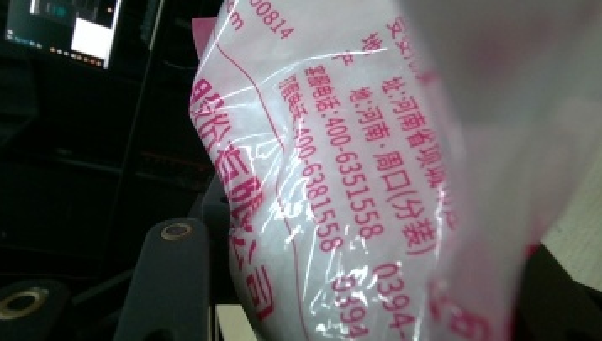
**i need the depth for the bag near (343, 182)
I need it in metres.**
Estimated at 0.066 m.

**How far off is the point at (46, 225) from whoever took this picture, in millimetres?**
About 1747 mm.

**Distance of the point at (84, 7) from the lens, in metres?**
Approximately 2.216 m.

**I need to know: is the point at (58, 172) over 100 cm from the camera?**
yes

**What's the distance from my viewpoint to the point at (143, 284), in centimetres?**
Close to 6.1 cm.

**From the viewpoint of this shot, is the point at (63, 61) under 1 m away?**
no

